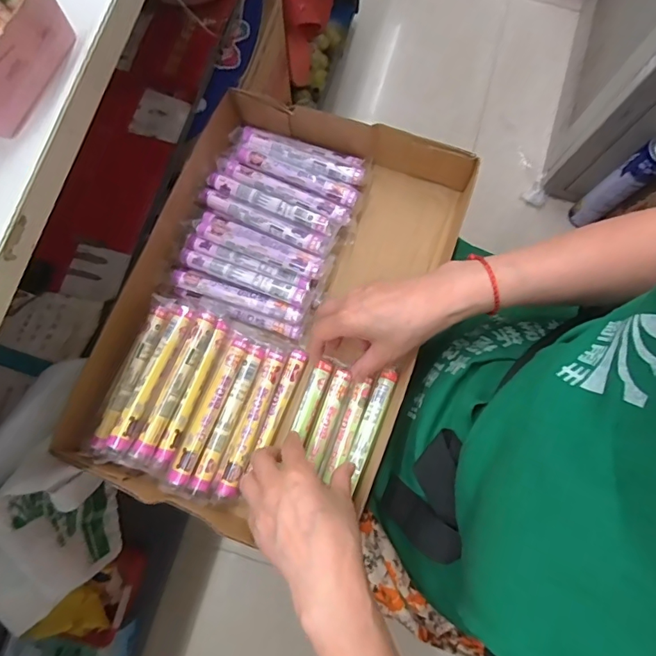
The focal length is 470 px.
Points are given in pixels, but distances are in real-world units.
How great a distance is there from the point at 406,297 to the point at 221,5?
1.951 ft

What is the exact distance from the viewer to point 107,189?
61.7 centimetres

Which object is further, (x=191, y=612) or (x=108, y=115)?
(x=191, y=612)

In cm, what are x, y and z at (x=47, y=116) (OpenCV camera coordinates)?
(-17.0, -12.8, 28.3)

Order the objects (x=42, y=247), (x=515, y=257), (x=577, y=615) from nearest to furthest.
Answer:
(x=577, y=615)
(x=515, y=257)
(x=42, y=247)

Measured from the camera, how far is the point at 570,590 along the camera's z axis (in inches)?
7.77

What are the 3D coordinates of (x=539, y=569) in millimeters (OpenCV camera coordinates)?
(95, 109, 211)

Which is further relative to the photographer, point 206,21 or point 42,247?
point 206,21

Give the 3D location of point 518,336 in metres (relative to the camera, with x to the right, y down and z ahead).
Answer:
(0.170, 0.007, 0.417)

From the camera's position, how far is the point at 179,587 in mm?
1076

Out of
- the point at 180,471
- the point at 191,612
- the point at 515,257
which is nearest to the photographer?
the point at 515,257

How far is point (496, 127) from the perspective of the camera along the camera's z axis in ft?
4.51

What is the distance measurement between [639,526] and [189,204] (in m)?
0.46

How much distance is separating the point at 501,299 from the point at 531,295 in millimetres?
23

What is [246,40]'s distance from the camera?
2.654 ft

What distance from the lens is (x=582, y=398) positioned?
26.0cm

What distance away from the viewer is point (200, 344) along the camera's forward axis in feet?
1.46

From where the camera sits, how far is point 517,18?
4.925 ft

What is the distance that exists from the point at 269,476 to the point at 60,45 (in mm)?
323

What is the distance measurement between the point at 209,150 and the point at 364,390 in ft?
1.01

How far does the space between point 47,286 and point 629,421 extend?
2.089 feet

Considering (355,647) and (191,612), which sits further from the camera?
(191,612)

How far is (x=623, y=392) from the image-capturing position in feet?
0.78
